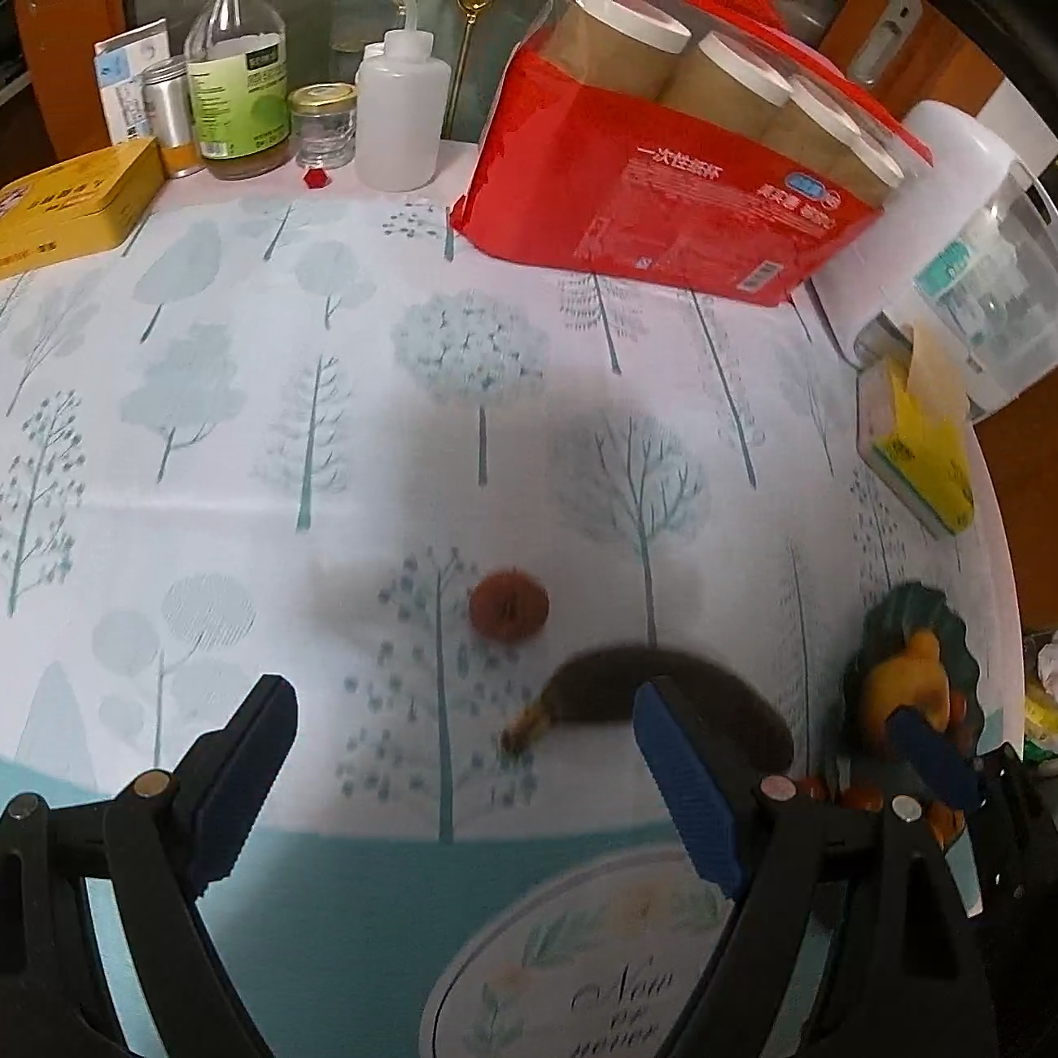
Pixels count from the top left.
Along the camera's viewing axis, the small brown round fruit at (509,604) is 19 cm out.
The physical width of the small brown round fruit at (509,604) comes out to 3 cm.
